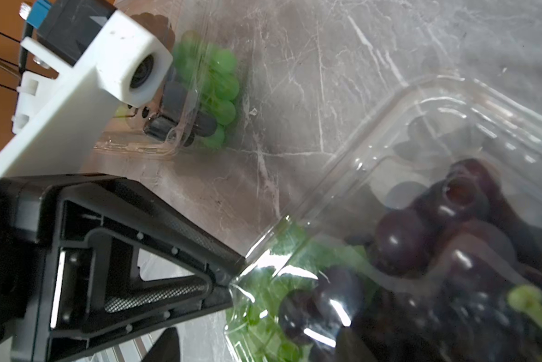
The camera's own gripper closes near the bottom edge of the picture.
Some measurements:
Seen from the wrist camera, the container at pixel (188, 114) is offset from the fingertips by 47 millimeters to the left.
Depth-wise, along the approach, the container at pixel (188, 114) lies in front of the fingers by 135 millimeters.
The gripper's vertical error to the container at pixel (188, 114), expressed in its own frame, is 25 millimeters up.
